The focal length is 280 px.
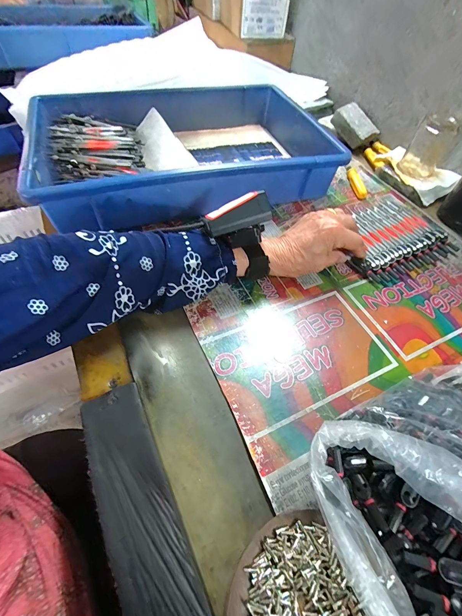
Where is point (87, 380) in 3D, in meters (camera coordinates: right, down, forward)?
(-0.136, 0.068, 0.266)

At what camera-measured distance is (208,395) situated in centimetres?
26.3

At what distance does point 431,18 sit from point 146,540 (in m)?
0.738

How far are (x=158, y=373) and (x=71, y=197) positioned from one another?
0.218 meters

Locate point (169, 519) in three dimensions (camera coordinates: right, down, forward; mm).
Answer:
(-44, 152, 200)

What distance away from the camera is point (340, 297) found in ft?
1.112

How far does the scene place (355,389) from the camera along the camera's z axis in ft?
0.901

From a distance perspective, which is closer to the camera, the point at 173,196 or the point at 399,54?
the point at 173,196

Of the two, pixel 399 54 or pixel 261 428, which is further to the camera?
pixel 399 54

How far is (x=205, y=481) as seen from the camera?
0.737ft

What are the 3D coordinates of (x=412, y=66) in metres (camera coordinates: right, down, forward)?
(0.304, -0.403, 0.464)

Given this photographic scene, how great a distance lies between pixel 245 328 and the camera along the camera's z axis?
0.308m

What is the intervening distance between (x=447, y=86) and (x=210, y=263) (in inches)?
19.58

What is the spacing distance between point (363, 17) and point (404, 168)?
0.292 metres

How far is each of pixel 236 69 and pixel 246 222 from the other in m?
0.462

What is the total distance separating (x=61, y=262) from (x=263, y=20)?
72.7 cm

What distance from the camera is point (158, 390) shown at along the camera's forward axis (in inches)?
10.32

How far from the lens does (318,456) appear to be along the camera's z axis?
0.695 feet

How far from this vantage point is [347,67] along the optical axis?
1.872 feet

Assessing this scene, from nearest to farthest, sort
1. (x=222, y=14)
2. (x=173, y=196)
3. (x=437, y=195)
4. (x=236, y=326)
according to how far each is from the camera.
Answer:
1. (x=236, y=326)
2. (x=173, y=196)
3. (x=437, y=195)
4. (x=222, y=14)

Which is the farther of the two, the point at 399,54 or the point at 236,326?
the point at 399,54

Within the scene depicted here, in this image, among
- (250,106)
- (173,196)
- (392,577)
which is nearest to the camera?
(392,577)

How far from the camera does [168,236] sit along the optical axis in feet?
0.928
